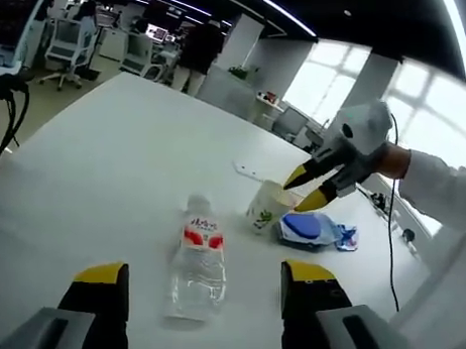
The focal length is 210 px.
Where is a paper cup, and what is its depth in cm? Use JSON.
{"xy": [271, 203], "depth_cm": 32.6}
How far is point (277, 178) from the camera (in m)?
0.639
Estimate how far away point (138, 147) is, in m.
0.419
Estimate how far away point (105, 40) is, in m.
4.078
